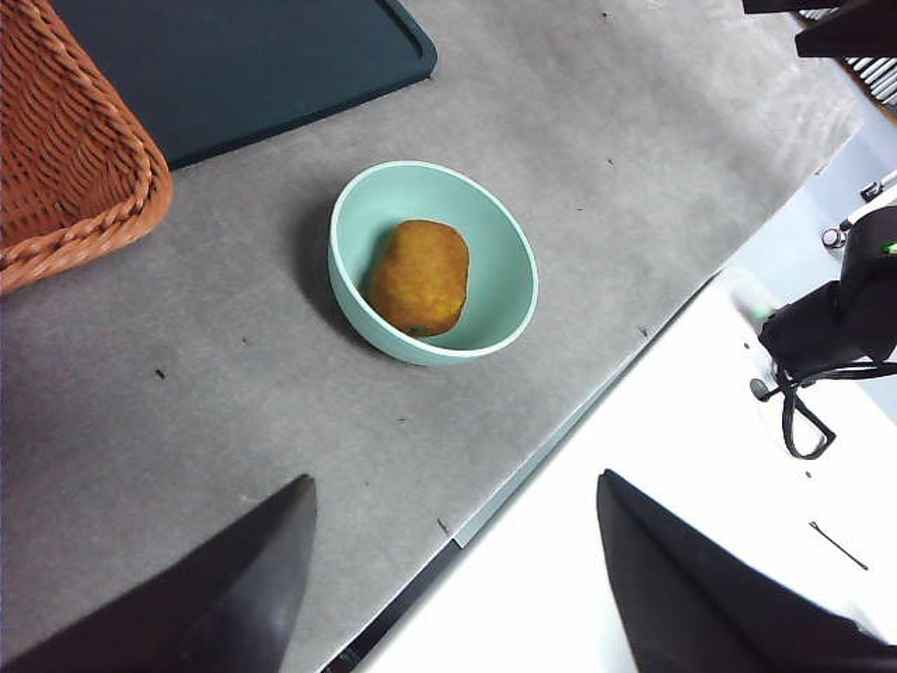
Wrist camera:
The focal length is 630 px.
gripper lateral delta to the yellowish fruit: left by 23 mm
